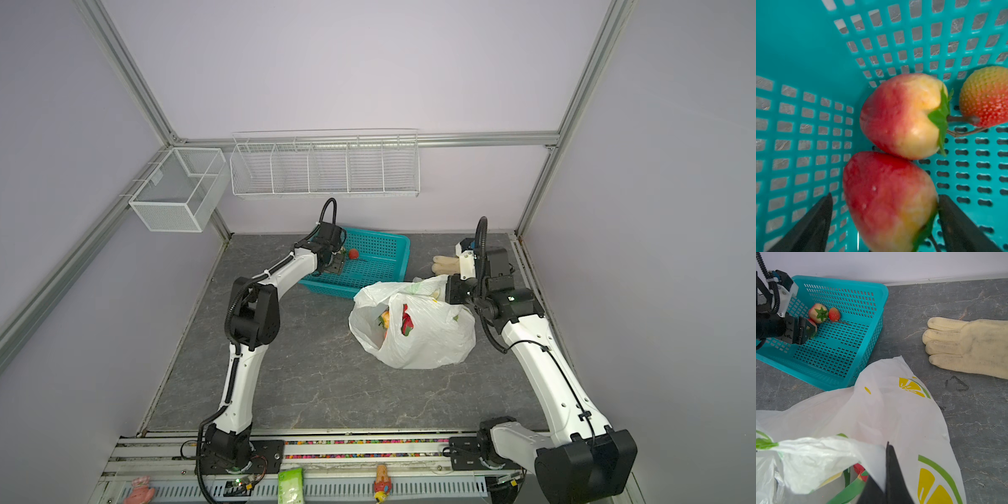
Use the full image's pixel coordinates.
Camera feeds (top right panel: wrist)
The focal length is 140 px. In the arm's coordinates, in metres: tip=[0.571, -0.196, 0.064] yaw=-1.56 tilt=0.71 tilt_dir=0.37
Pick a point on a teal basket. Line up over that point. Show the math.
Teal basket: pixel (782, 49)
Where the gripper would land: (880, 205)
Offset right in the picture ≈ -0.046 m
Offset up in the picture ≈ 0.088 m
Picture right, in the arm's axes = (cos(yaw), sin(yaw)) = (cos(-1.56), sin(-1.56)) = (0.011, -1.000)
Picture up, in the arm's axes = (-sin(yaw), cos(yaw)) = (1.000, 0.011)
Move = offset right * picture right + offset up * picture up = -0.046 * (0.011, -1.000) + 0.088 * (1.000, 0.011) = (0.087, 0.047) m
Goal = tip + move = (0.571, -0.196) + (0.087, 0.047) = (0.658, -0.149) m
Length of the move = sqrt(0.087^2 + 0.047^2) = 0.099 m
Lined up to begin with (within 0.02 m)? 0.099 >= 0.02, so no
